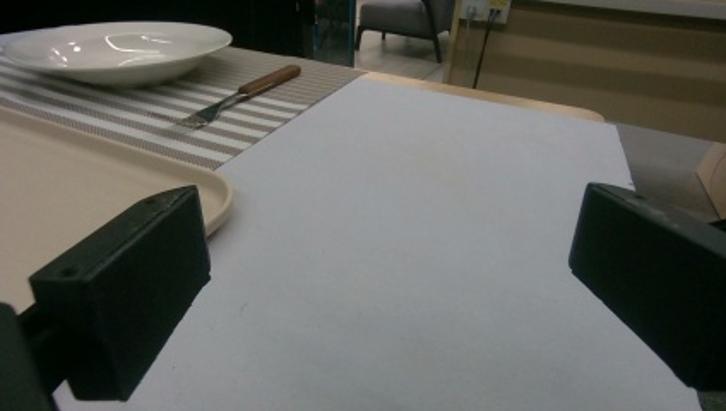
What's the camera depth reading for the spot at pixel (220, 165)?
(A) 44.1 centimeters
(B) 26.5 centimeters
B
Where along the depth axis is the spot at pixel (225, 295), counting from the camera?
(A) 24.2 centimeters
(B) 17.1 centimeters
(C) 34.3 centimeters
B
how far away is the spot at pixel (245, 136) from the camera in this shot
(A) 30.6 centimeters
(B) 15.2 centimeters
A
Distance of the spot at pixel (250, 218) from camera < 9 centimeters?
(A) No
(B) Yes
A
